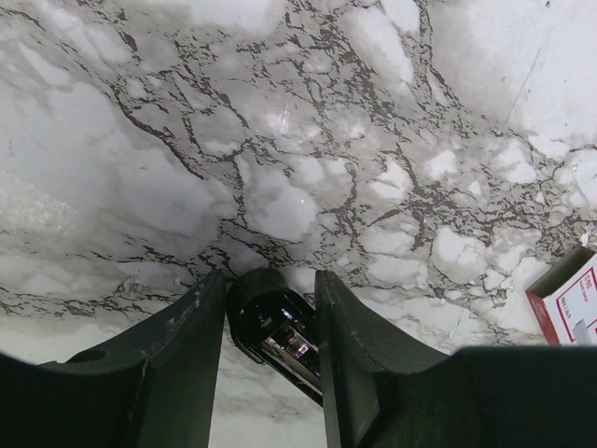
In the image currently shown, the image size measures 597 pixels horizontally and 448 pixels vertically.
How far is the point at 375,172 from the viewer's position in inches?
6.28

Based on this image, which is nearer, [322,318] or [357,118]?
[322,318]

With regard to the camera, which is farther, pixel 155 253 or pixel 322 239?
pixel 322 239

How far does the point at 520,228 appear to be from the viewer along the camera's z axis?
7.80 inches

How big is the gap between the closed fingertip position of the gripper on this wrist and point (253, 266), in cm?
1.1

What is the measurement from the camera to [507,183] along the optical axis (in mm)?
185

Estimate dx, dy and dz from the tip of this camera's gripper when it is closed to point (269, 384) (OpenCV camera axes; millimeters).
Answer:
(-4, 51, 29)

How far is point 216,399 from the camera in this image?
172 mm

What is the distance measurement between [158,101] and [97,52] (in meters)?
0.02

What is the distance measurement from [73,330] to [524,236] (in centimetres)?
20.4

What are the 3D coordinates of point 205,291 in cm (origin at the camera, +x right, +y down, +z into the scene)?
(-2.7, 2.0, 11.6)

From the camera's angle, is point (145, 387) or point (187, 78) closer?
point (145, 387)

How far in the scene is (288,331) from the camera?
137mm

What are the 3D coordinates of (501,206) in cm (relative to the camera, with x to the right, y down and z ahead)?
(9.5, -0.8, 18.9)

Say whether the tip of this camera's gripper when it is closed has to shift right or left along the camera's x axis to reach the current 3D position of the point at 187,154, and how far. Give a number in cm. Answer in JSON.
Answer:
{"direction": "left", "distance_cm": 2.7}

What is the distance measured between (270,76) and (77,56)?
0.06 m

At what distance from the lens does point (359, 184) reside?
0.521 ft

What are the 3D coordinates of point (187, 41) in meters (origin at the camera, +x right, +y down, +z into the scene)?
(-0.033, -0.055, 0.122)

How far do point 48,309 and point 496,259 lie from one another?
195 mm

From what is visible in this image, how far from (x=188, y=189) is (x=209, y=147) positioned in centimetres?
1.6

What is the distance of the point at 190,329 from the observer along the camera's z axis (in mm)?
90

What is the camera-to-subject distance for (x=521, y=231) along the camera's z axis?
0.20 meters

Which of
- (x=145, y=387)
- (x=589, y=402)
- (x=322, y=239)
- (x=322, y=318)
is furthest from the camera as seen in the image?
(x=322, y=239)

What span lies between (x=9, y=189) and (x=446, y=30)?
156 millimetres

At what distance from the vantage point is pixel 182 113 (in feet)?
0.42

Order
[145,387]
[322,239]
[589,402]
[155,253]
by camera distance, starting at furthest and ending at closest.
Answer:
1. [322,239]
2. [155,253]
3. [145,387]
4. [589,402]

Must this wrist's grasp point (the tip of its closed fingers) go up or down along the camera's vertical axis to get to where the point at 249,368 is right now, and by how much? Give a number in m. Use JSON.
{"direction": "down", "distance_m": 0.041}
